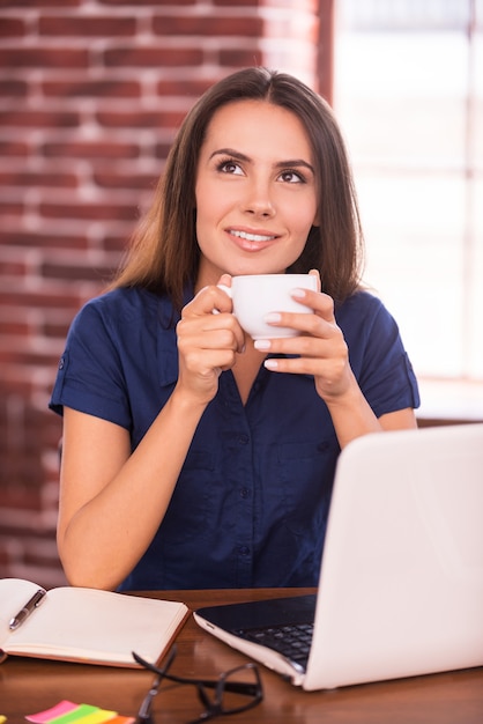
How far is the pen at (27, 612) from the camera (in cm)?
352.6
